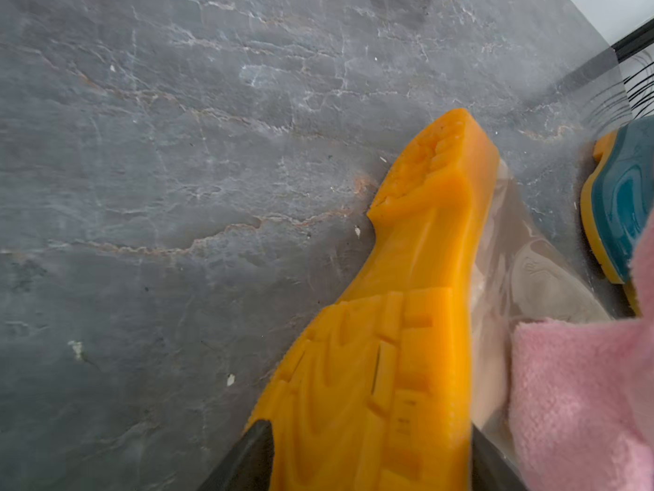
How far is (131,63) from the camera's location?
0.466ft

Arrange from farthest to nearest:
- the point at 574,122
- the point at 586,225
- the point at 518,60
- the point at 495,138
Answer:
the point at 574,122
the point at 518,60
the point at 586,225
the point at 495,138

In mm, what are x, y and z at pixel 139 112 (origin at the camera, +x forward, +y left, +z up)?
(139, 75, 51)

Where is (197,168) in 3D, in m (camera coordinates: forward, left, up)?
(0.144, 0.055, 0.031)

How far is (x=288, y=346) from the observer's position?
14.3 cm

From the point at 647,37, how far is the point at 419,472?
90.6 centimetres

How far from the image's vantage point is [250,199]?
0.497ft

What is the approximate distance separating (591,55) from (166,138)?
2.203 ft

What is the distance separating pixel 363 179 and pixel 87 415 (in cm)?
15.3

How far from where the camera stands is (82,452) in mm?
107

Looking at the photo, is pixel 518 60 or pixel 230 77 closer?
pixel 230 77

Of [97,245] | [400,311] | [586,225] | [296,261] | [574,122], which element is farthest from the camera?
[574,122]

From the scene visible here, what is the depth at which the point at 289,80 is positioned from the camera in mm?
178

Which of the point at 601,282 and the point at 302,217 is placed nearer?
the point at 302,217

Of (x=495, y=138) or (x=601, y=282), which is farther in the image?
(x=601, y=282)

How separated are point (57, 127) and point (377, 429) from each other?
0.473ft

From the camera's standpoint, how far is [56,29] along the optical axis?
0.435 feet

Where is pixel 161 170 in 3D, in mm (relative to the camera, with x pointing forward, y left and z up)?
(137, 66, 28)

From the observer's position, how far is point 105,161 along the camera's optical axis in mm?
129

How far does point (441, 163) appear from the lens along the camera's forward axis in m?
0.13

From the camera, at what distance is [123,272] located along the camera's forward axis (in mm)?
123

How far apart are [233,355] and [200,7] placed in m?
0.15

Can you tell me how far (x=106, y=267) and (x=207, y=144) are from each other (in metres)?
0.06
